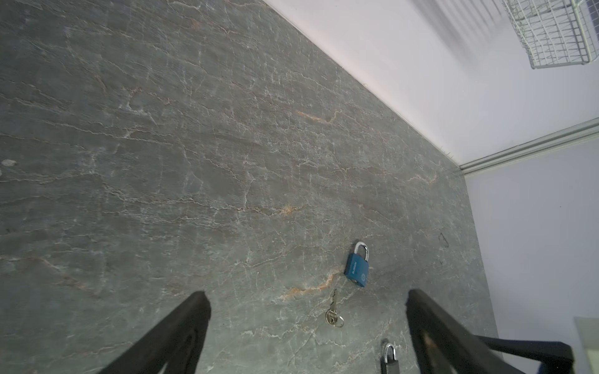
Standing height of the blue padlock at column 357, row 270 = 0.6 in
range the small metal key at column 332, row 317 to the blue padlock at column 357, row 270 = 2.8 in
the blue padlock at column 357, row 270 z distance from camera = 12.7 in
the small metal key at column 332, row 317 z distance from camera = 11.5 in
